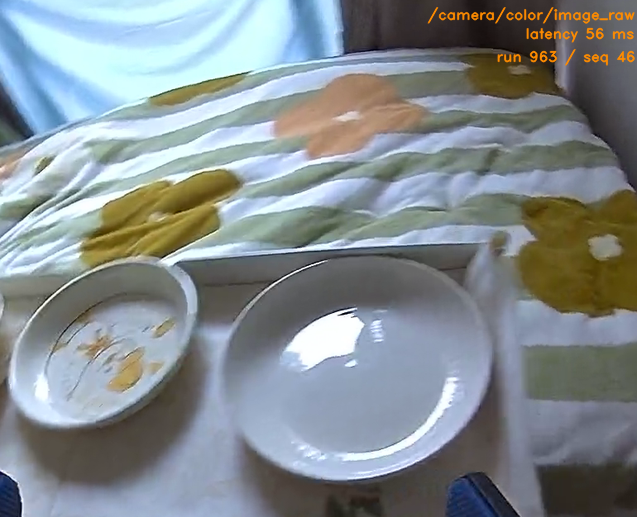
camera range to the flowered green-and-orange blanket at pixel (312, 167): 88.8cm.
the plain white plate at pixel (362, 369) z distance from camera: 35.4cm.
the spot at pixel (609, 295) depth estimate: 58.3cm.
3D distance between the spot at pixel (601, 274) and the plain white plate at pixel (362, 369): 44.3cm.
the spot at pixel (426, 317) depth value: 36.9cm.
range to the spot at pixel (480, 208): 74.6cm.
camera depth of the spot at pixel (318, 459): 30.5cm.
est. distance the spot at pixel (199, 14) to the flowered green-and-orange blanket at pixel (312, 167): 83.3cm.
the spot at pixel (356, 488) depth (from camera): 29.0cm.
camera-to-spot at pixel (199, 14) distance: 138.6cm.
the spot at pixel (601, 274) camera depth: 61.3cm.
